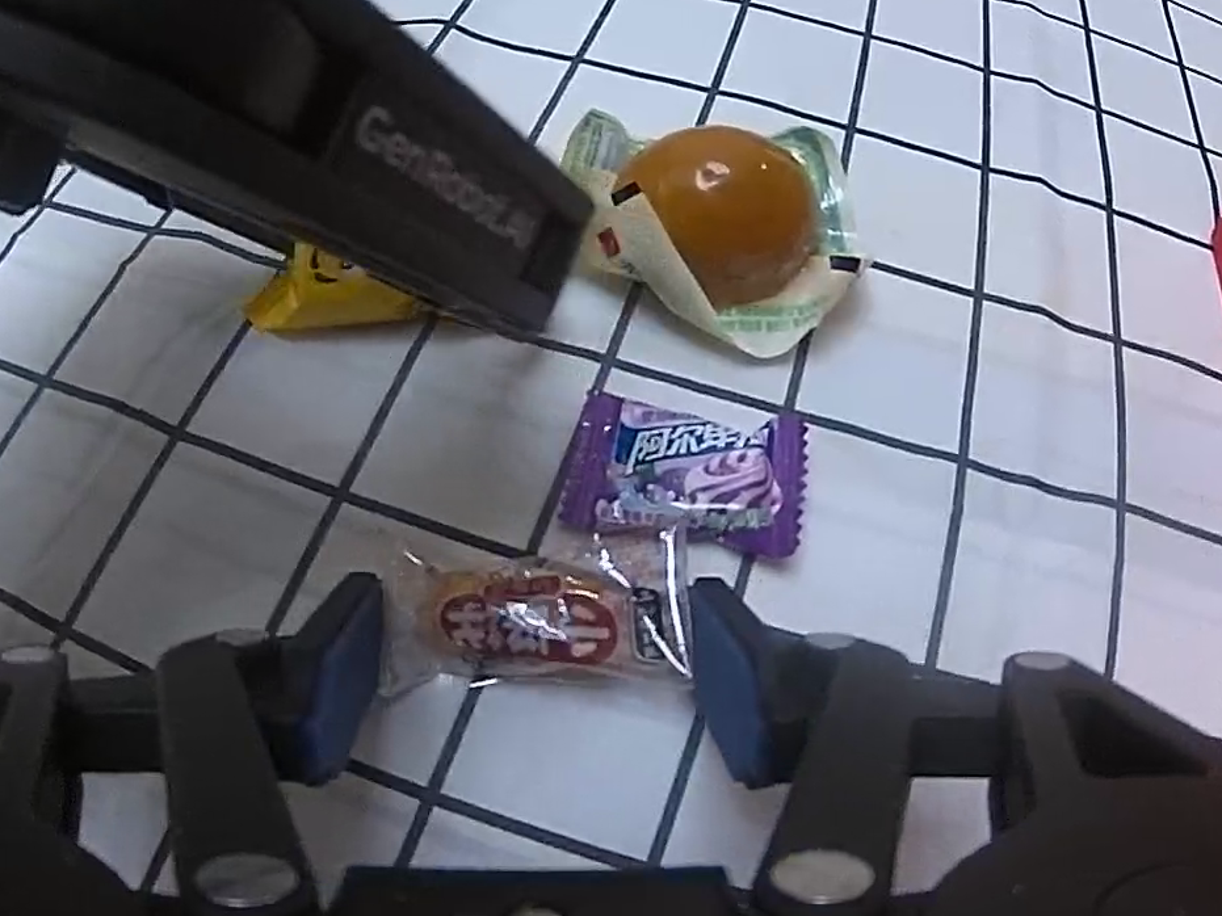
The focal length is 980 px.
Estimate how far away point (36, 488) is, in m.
0.179
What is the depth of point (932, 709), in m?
0.084
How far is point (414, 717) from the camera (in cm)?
15.6
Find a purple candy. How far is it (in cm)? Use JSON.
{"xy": [642, 469], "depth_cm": 17.8}
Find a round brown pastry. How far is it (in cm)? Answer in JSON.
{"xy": [730, 196], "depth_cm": 18.9}
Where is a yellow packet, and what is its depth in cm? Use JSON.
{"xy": [322, 290], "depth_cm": 19.5}
